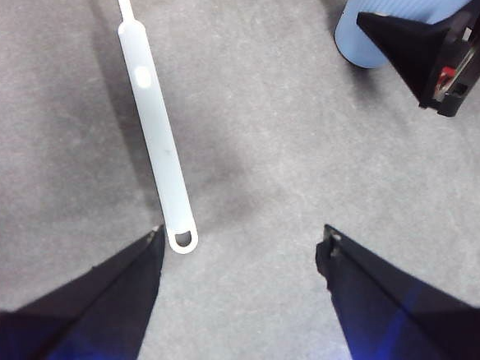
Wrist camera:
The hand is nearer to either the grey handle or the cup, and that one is the grey handle.
